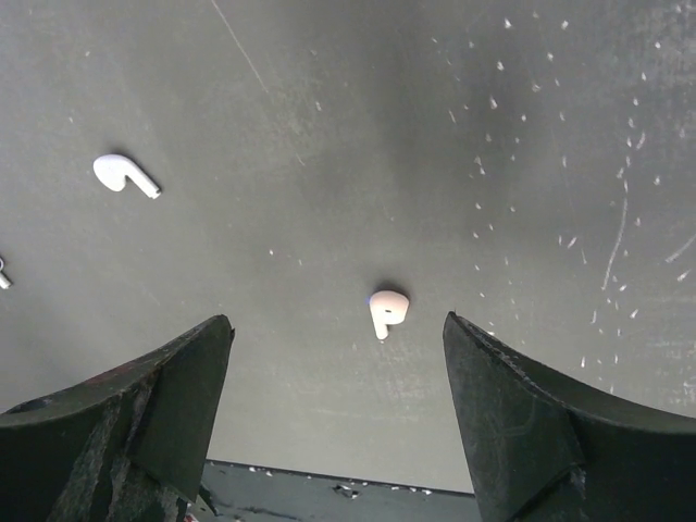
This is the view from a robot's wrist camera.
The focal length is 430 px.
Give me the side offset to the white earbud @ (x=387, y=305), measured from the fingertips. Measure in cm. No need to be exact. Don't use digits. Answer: right two centimetres
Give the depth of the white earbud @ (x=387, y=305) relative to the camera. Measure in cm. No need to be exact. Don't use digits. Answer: nineteen centimetres
